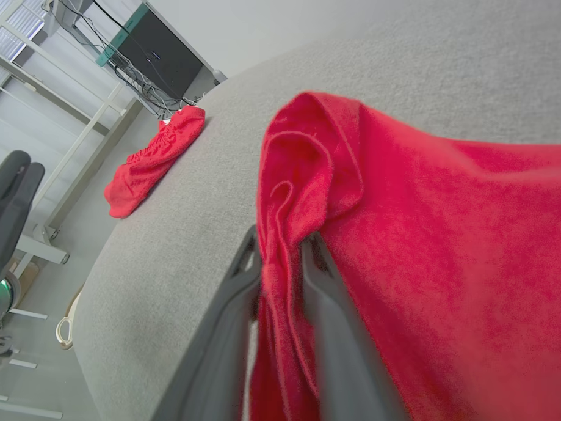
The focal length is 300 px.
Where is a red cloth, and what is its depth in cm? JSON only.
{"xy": [147, 165], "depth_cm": 41.8}
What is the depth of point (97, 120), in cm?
323.9
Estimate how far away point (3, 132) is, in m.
2.908
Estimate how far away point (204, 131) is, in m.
0.425
